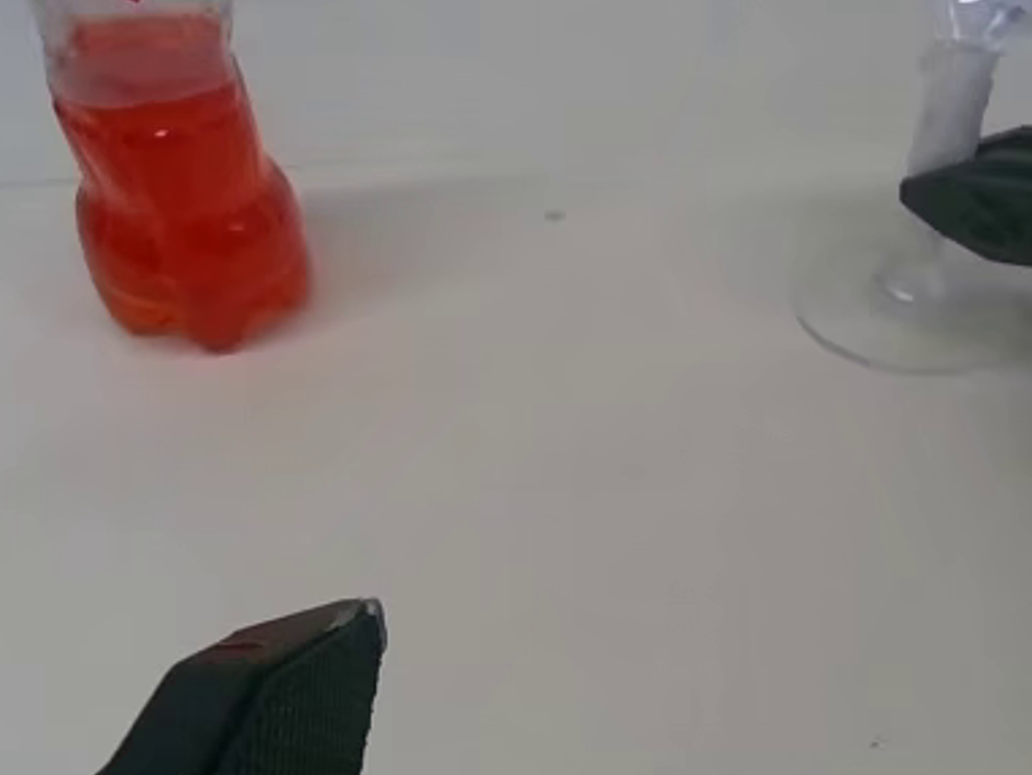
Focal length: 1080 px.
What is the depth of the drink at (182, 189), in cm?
27.2
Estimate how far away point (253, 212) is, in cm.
27.8
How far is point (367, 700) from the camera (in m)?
0.10
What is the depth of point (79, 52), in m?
0.23
